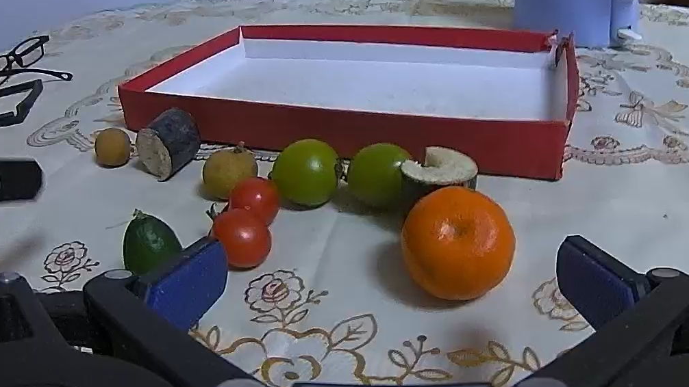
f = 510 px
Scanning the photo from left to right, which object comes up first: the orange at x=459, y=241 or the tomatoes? The tomatoes
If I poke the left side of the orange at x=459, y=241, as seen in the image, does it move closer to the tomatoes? No
